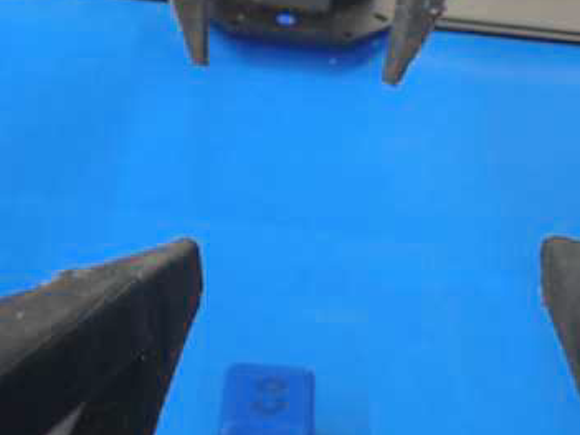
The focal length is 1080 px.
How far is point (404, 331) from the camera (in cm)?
53.5
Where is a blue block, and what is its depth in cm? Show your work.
Location: (268, 401)
Opposite edges: (222, 427), (313, 431)
Apparent size = sqrt((313 - 222)^2 + (431 - 427)^2) = 91 px
True size ≈ 3.6 cm
Depth = focal length * true size / apparent size = 1080 * 3.6 / 91 = 42.7 cm
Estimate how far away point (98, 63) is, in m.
0.67
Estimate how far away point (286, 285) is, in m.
0.55
